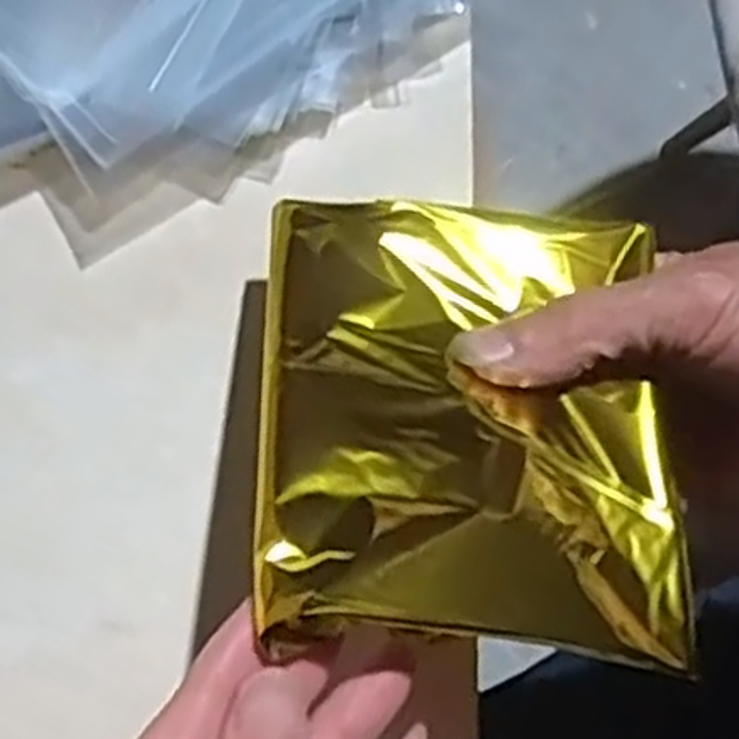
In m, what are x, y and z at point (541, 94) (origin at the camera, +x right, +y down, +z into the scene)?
(0.206, -0.331, 1.327)

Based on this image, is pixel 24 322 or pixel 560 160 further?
pixel 560 160

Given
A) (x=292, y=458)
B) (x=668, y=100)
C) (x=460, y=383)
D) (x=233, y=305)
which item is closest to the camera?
(x=292, y=458)

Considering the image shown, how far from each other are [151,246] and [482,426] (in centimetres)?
14.1

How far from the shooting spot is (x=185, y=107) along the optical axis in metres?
0.366

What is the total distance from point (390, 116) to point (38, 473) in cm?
16.9

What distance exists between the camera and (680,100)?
4.263 feet

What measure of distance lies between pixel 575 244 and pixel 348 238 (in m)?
0.070

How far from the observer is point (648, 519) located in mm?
303

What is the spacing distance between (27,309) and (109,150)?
60 mm

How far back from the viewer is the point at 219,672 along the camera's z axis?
0.252 metres

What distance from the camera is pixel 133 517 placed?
0.347 metres

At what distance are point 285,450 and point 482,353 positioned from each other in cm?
6.6

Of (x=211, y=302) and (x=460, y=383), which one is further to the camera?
(x=211, y=302)

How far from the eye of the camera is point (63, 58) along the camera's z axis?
14.64 inches

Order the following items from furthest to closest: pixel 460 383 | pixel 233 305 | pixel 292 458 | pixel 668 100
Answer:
1. pixel 668 100
2. pixel 233 305
3. pixel 460 383
4. pixel 292 458

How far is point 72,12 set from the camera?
14.87 inches

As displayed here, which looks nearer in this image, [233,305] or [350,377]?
[350,377]

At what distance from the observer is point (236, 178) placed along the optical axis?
382 mm

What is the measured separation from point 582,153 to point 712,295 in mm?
1045

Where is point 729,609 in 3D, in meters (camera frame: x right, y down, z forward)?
(0.166, 0.110, 0.530)

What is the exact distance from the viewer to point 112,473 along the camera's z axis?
35.1 centimetres

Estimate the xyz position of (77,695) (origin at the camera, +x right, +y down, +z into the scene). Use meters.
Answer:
(-0.084, 0.093, 0.332)
